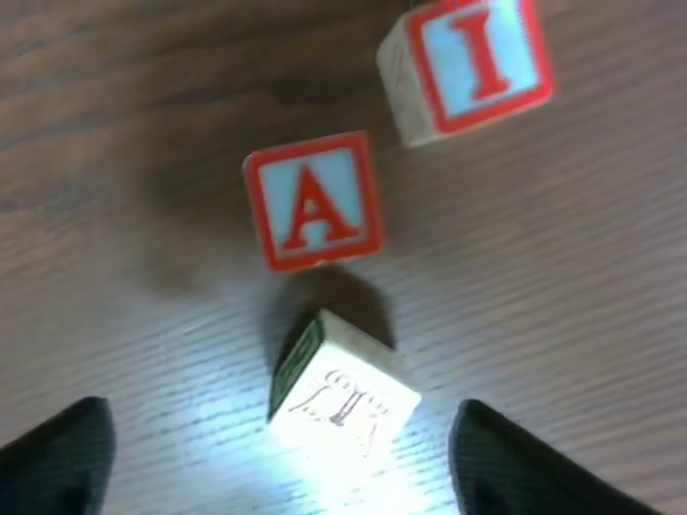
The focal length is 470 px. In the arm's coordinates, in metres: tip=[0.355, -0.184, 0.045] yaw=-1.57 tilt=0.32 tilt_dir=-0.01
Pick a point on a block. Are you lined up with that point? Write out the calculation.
Block: pixel (464, 65)
Where the gripper would land: (275, 339)
Error right in the image ≈ 0.044 m
Error up in the image ≈ 0.077 m
Image right, in the arm's axes = (cos(yaw), sin(yaw)) = (cos(-1.57), sin(-1.57)) = (0.001, -1.000)
Image up, in the arm's axes = (-sin(yaw), cos(yaw)) = (1.000, 0.001)
Move = error right * image right + error up * image up = 0.044 * (0.001, -1.000) + 0.077 * (1.000, 0.001) = (0.077, -0.044) m
Goal = tip + move = (0.355, -0.184) + (0.077, -0.044) = (0.432, -0.228) m
Distance to move = sqrt(0.077^2 + (-0.044)^2) = 0.089 m
Lined up (within 0.02 m)? 0.089 >= 0.02, so no
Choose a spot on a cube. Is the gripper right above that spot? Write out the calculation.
Cube: pixel (347, 399)
Where the gripper would land: (275, 339)
Error right in the image ≈ 0.019 m
Error up in the image ≈ -0.006 m
Image right, in the arm's axes = (cos(yaw), sin(yaw)) = (cos(-1.57), sin(-1.57)) = (0.001, -1.000)
Image up, in the arm's axes = (-sin(yaw), cos(yaw)) = (1.000, 0.001)
Move = error right * image right + error up * image up = 0.019 * (0.001, -1.000) + (-0.006) * (1.000, 0.001) = (-0.006, -0.019) m
Goal = tip + move = (0.355, -0.184) + (-0.006, -0.019) = (0.349, -0.203) m
Distance to move = sqrt((-0.006)^2 + (-0.019)^2) = 0.01992 m
Lined up (within 0.02 m)? 0.01992 < 0.02, so yes
